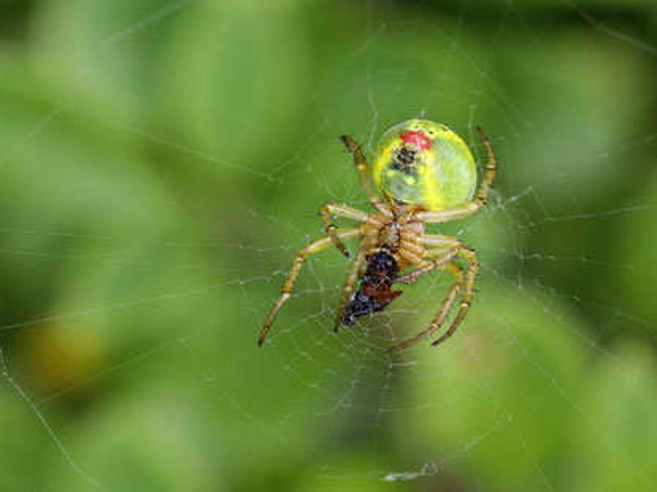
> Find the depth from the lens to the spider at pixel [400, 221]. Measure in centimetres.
approximately 6.3 cm
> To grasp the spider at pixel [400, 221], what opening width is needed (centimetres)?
approximately 1.1 cm
